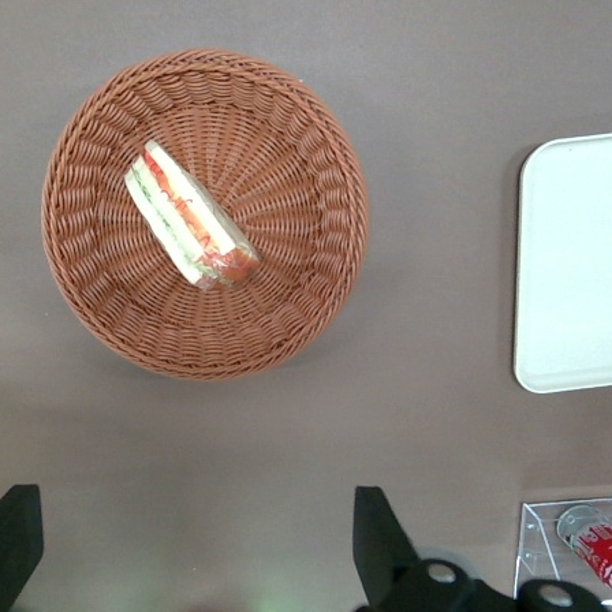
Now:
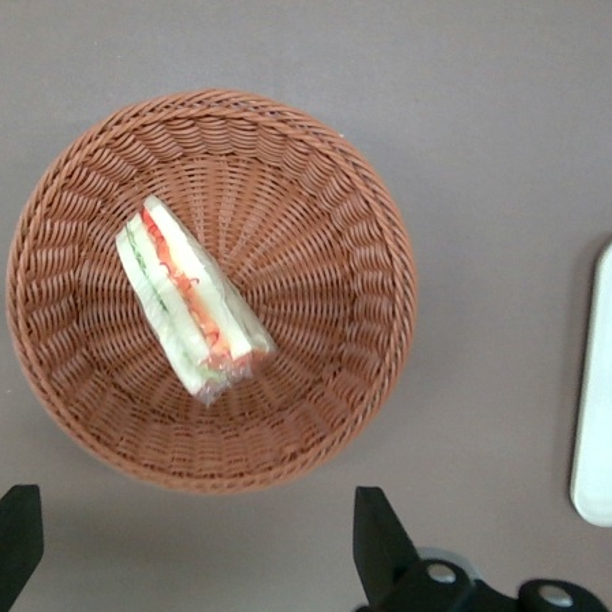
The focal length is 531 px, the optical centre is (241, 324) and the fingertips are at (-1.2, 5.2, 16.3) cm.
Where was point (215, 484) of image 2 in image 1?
[218, 371]
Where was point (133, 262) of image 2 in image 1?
[139, 194]
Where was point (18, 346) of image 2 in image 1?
[54, 268]
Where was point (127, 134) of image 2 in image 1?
[128, 91]
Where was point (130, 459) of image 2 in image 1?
[149, 356]
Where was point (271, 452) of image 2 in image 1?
[262, 344]
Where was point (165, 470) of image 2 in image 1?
[178, 363]
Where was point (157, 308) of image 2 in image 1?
[161, 225]
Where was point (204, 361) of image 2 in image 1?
[200, 258]
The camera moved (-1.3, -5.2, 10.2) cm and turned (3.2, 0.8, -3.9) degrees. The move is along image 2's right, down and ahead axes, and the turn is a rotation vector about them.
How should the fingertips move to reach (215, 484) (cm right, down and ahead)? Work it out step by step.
Same point in image 1: (218, 371)
Lens distortion: small
With the camera's turn undone = (218, 371) rotated by (-3.2, -0.8, 3.9) degrees = (206, 399)
Parallax in y = 399 − 484 = -85 px
Pixels from centre = 399 − 324 = 75 px
Depth = (focal length × move down − pixels from centre × move ahead) ÷ parallax = (531 × (-5.2) − 75 × 10.2) ÷ (-85) = (-2761.2 − 765) ÷ (-85) = -3526.2 ÷ (-85) = 41.5 cm
Right of the camera = (x − centre x) × depth ÷ focal length = (215 − 241) × 41.5 ÷ 531 = -2.0 cm
Down from the camera = (y − centre y) × depth ÷ focal length = (484 − 324) × 41.5 ÷ 531 = 12.5 cm
Offset = (right, down, depth) − fingertips = (-2.0, 12.5, 41.5) − (-1.2, 5.2, 16.3) = (-0.8, 7.3, 25.2) cm
Between the fingers? no
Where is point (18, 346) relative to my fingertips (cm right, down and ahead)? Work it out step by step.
Same point in image 1: (54, 268)
Lens distortion: small
With the camera's turn undone = (54, 268) rotated by (-3.2, -0.8, 3.9) degrees = (50, 285)
Parallax in y = 285 − 346 = -61 px
Pixels from centre = 285 − 324 = -39 px
Depth = (focal length × move down − pixels from centre × move ahead) ÷ parallax = (531 × (-5.2) − (-39) × 10.2) ÷ (-61) = (-2761.2 − (-397.8)) ÷ (-61) = -2363.4 ÷ (-61) = 38.7 cm
Right of the camera = (x − centre x) × depth ÷ focal length = (18 − 241) × 38.7 ÷ 531 = -16.3 cm
Down from the camera = (y − centre y) × depth ÷ focal length = (346 − 324) × 38.7 ÷ 531 = 1.6 cm
Offset = (right, down, depth) − fingertips = (-16.3, 1.6, 38.7) − (-1.2, 5.2, 16.3) = (-15.1, -3.6, 22.4) cm
Between the fingers? no
